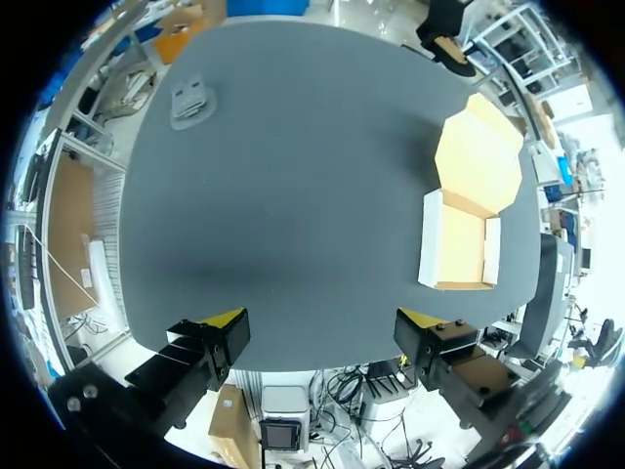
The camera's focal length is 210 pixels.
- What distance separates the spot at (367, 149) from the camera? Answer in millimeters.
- 289 mm
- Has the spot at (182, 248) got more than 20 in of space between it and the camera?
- nope
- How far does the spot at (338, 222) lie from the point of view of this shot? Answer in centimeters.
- 27.8 cm
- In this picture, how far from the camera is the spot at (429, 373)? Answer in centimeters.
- 6.5 cm
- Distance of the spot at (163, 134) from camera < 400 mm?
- yep
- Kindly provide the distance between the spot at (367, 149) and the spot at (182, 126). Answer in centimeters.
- 29.7 cm
